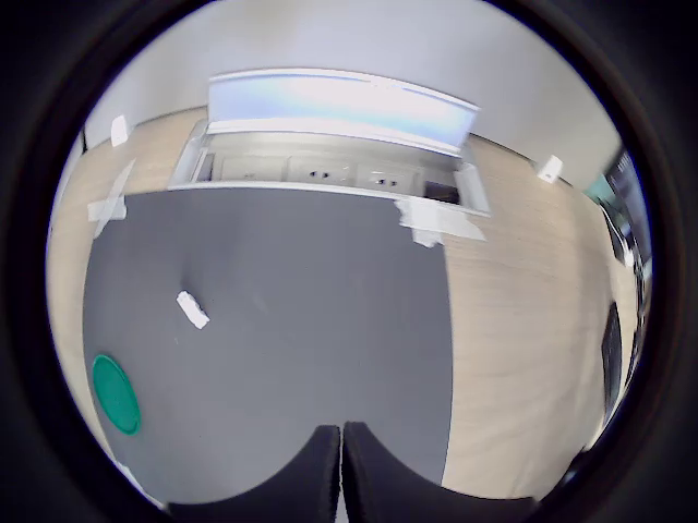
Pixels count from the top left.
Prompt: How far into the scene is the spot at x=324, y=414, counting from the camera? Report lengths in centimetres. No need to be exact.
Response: 21 centimetres

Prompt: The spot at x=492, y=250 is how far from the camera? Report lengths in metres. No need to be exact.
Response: 0.30 metres

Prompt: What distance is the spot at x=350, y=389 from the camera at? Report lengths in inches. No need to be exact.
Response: 9 inches

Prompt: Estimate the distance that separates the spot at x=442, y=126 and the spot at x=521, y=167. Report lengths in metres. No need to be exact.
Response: 0.17 metres

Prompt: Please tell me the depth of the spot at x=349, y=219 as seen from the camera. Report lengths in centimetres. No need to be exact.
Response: 27 centimetres

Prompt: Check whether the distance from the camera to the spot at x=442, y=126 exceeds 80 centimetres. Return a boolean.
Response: False

